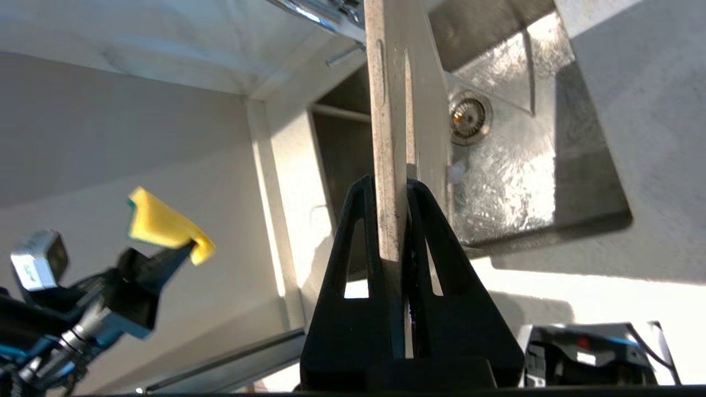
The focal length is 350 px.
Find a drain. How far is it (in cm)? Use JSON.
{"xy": [471, 111], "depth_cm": 73.6}
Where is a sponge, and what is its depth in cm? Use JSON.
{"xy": [160, 226], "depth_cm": 36.9}
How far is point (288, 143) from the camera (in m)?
0.856
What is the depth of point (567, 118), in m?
0.599
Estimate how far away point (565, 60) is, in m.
0.601
